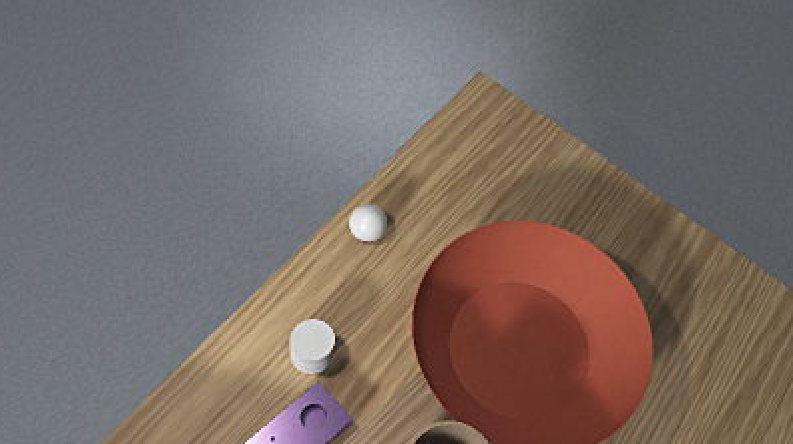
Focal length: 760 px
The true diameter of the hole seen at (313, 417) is 1.0 in.
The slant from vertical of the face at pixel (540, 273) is 46°.
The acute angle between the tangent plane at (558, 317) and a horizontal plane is 0°.
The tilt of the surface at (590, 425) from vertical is 40°.
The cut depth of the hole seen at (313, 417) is 0.5 in.
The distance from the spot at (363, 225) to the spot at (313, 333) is 5.0 in.
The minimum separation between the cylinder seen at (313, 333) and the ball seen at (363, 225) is 4.2 in.
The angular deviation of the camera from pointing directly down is 29°.
